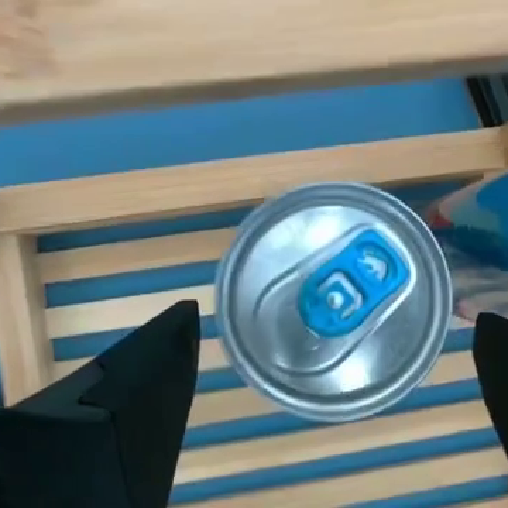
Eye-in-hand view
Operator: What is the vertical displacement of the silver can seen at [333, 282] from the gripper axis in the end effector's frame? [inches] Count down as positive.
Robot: -0.6
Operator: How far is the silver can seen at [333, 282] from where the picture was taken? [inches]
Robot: 4.0
